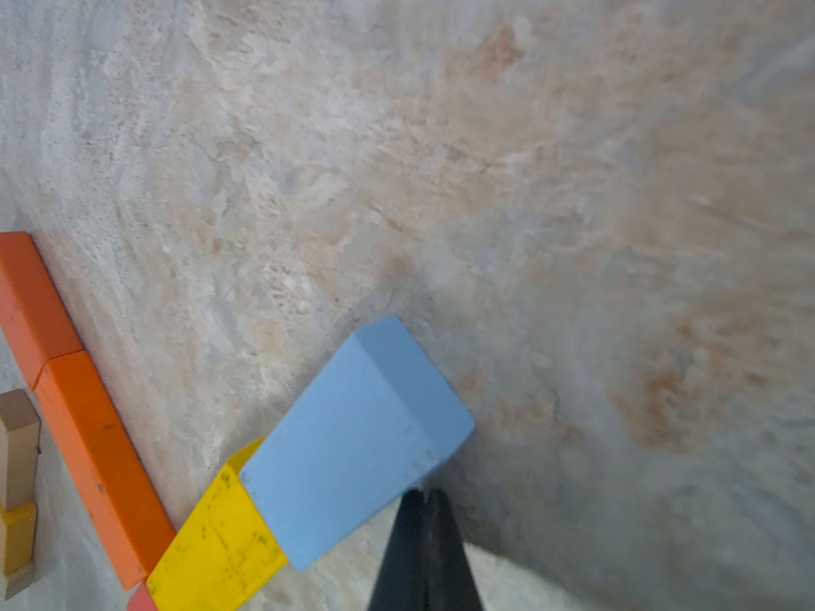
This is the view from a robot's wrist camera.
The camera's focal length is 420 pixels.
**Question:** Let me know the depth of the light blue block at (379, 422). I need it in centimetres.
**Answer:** I'd say 8.3 centimetres.

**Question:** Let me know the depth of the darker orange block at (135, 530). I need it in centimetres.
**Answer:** I'd say 15.8 centimetres.

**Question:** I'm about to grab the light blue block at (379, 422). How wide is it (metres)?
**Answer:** Somewhere near 0.028 metres.

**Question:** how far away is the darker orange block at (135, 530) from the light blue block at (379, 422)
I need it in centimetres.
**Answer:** About 14.1 centimetres, straight-line.

